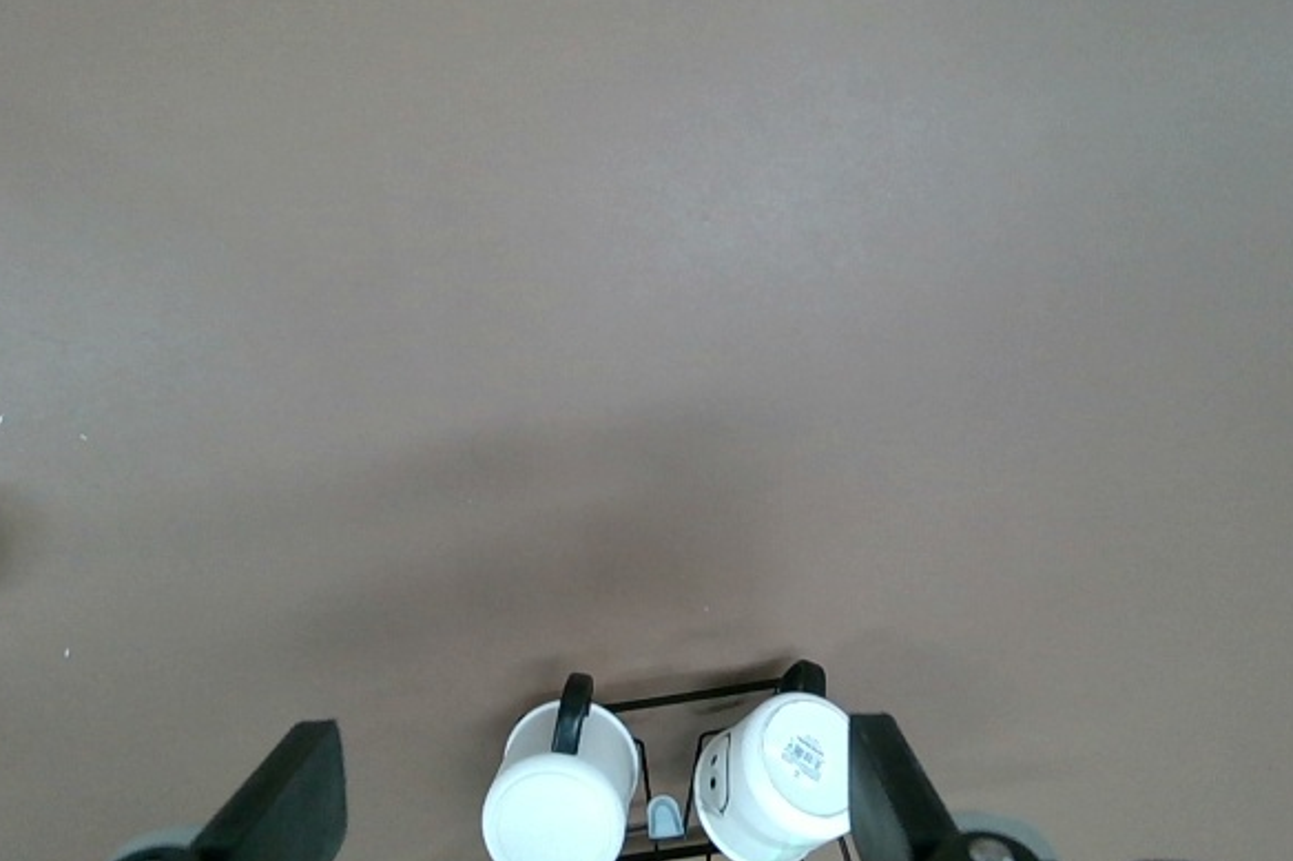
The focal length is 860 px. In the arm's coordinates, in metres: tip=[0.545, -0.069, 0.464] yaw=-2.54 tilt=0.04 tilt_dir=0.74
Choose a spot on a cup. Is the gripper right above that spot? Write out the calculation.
Cup: pixel (563, 791)
Going straight down, the gripper lands at: (656, 424)
Offset right in the picture ≈ -0.056 m
Offset up in the picture ≈ -0.203 m
Picture right, in the arm's axes = (cos(yaw), sin(yaw)) = (cos(-2.54), sin(-2.54)) = (-0.824, -0.566)
Picture up, in the arm's axes = (-sin(yaw), cos(yaw)) = (0.566, -0.824)
Move = offset right × picture right + offset up × picture up = -0.056 × (-0.824, -0.566) + (-0.203) × (0.566, -0.824) = (-0.069, 0.199) m
Goal = tip + move = (0.545, -0.069) + (-0.069, 0.199) = (0.476, 0.130) m
Length of the move = √((-0.069)² + 0.199²) = 0.211 m
Lined up (within 0.02 m)? 0.211 ≥ 0.02, so no
